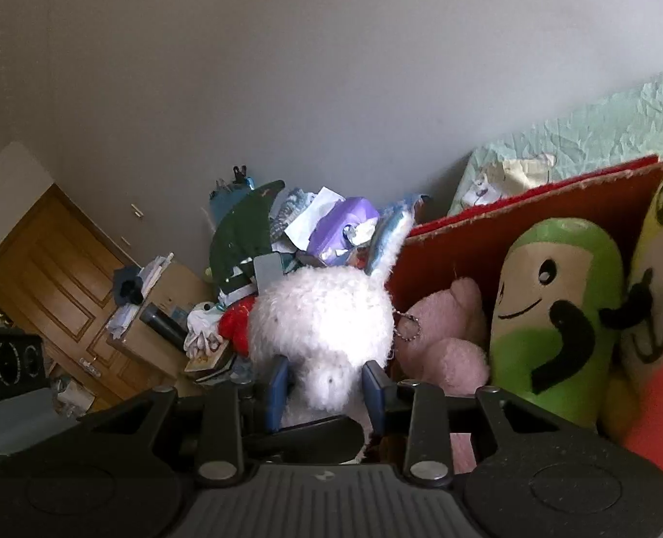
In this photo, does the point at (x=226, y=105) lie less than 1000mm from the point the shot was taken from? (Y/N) Y
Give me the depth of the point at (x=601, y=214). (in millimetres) The point at (x=601, y=214) sits about 153mm away.
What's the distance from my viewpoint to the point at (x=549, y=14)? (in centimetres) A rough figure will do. Depth: 34cm.
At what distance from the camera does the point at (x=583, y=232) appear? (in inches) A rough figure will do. Its depth is about 6in.
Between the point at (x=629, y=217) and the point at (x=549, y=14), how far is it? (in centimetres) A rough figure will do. Roughly 42cm in a straight line.
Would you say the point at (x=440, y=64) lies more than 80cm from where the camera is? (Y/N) N
